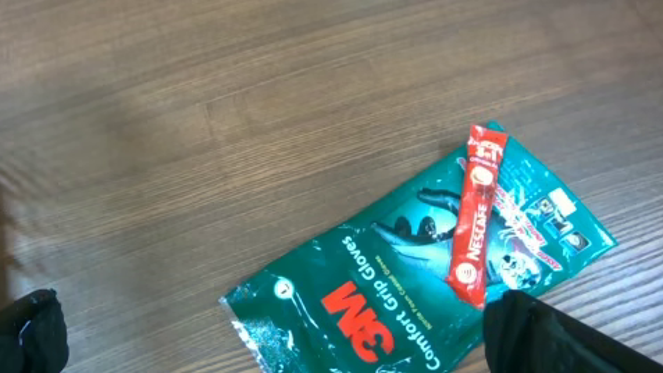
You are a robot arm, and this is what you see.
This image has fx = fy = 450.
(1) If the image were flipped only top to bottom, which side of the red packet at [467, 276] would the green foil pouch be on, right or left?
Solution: left
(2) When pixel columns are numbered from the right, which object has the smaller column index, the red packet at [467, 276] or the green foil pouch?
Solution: the red packet
